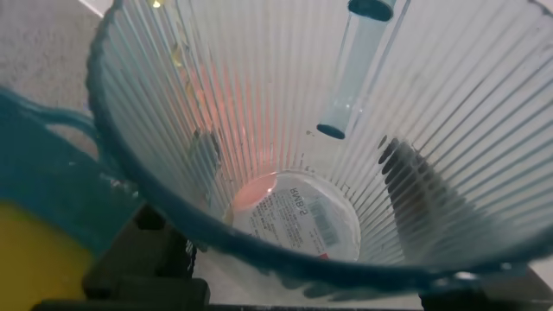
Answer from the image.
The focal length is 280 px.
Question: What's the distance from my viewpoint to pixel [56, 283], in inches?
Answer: ~7.1in

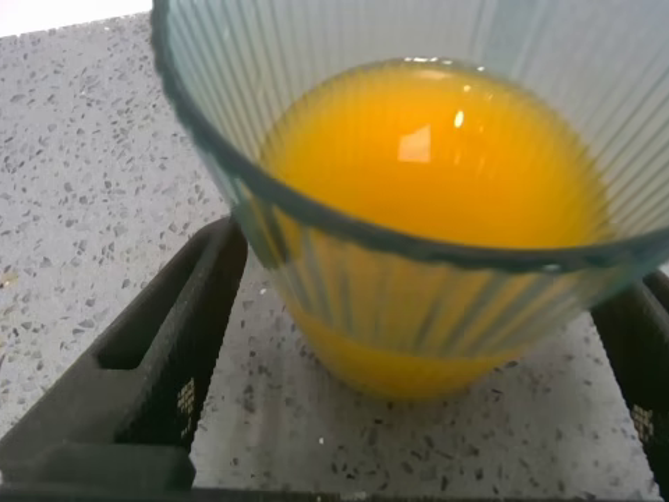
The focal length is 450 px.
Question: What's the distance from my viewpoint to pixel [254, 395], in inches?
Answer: ~5.5in

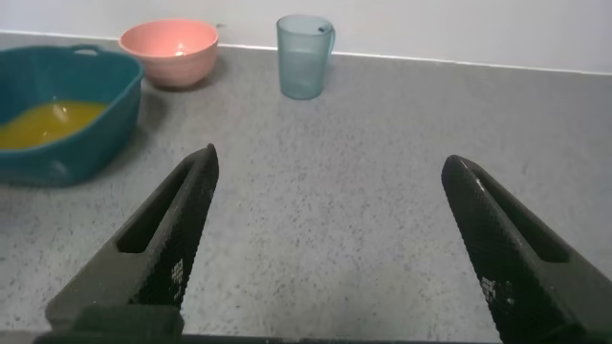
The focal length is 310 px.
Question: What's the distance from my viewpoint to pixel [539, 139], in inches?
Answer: ~18.7in

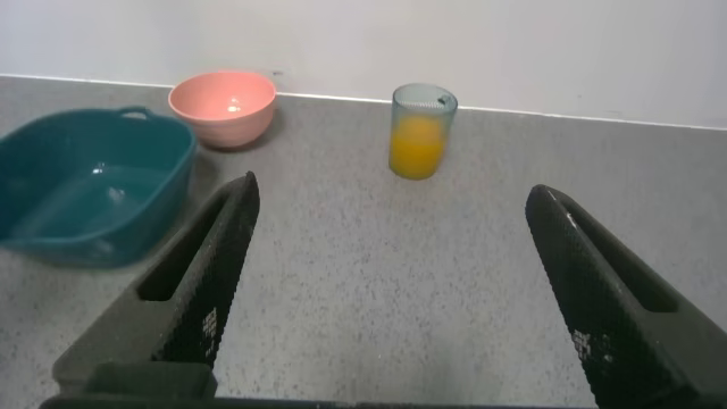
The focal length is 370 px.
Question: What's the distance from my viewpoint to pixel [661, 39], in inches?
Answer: ~23.2in

